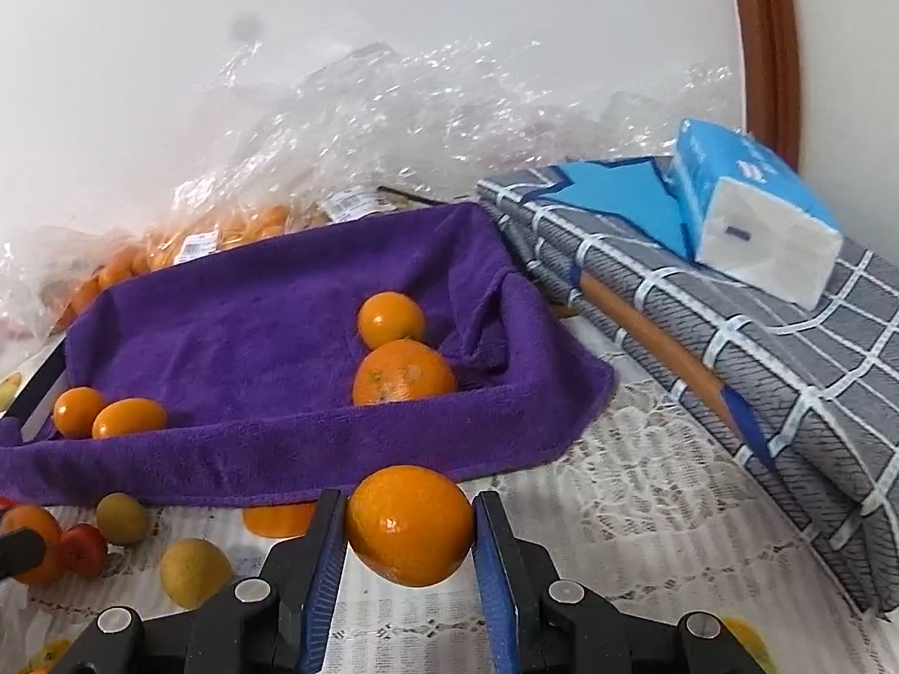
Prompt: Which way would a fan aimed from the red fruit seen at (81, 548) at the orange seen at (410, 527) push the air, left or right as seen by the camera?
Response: Right.

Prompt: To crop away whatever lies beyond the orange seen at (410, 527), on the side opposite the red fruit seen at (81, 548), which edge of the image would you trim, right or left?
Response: Right.

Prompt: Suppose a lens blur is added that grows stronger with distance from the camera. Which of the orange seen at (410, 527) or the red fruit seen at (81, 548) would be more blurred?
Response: The red fruit.

